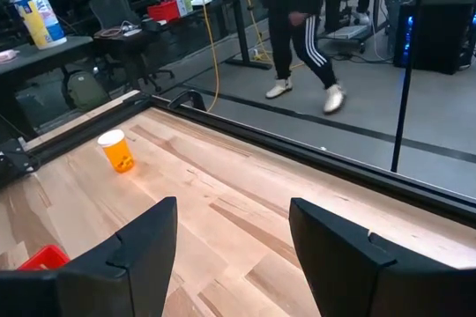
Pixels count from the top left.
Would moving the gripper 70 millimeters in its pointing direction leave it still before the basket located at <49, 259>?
Yes

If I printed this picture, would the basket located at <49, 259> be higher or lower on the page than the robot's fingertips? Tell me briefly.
In the picture, the basket located at <49, 259> appears lower than the robot's fingertips.

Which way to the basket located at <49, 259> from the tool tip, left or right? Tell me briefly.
My answer: left.

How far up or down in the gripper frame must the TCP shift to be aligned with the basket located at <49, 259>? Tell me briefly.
159 millimeters down in the tool frame.

